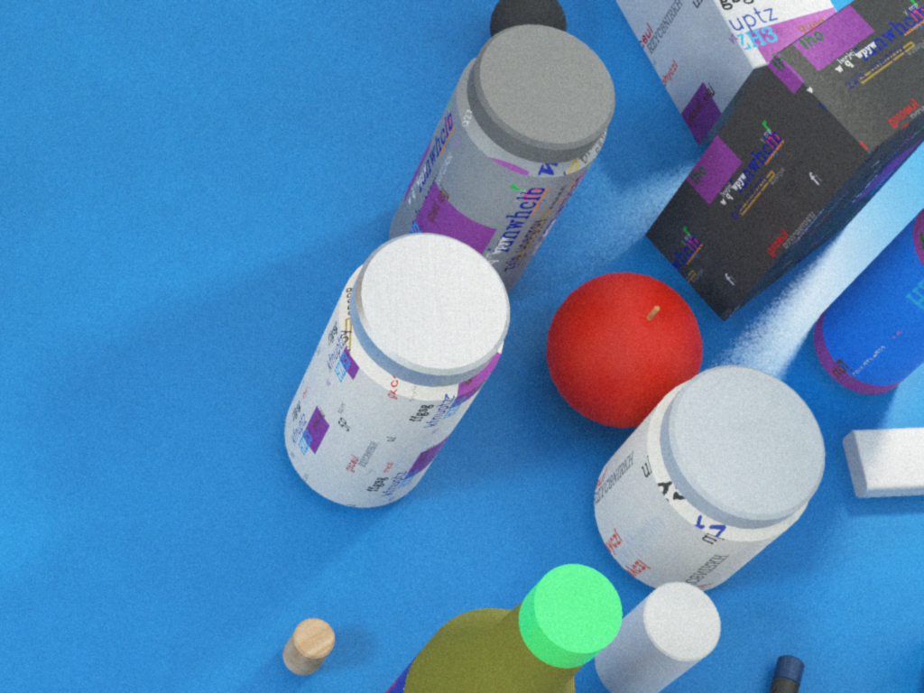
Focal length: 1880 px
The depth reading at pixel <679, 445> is 80.0 centimeters.
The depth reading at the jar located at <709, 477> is 79.7 centimeters.
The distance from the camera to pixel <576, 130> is 78.9 centimeters.
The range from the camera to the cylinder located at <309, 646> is 79.1 centimeters.
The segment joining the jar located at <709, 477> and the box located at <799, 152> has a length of 15.7 centimeters.
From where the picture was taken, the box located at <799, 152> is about 84.2 centimeters away.
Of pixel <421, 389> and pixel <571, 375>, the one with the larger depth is pixel <571, 375>.
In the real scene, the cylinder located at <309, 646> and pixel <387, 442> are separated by 9.3 centimeters, point to point.
